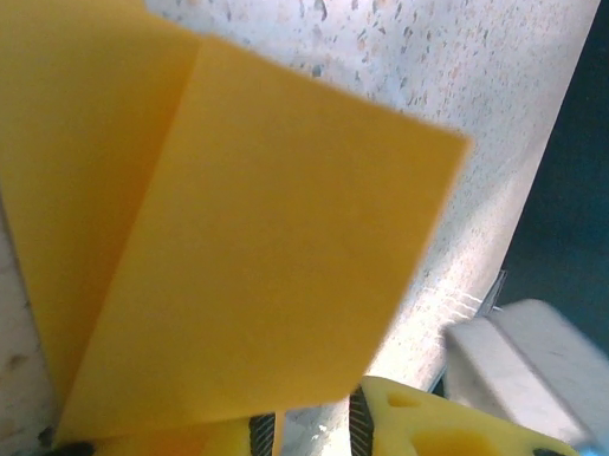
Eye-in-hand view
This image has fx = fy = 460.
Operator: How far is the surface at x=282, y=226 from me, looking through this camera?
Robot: ~0.060 metres
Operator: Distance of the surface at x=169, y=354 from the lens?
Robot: ~0.062 metres
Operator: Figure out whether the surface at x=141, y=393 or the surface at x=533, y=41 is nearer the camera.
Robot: The surface at x=141, y=393
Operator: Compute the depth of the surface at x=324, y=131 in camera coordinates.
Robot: ~0.057 metres
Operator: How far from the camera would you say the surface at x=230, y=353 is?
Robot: ~0.065 metres
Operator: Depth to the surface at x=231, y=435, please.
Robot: ~0.066 metres
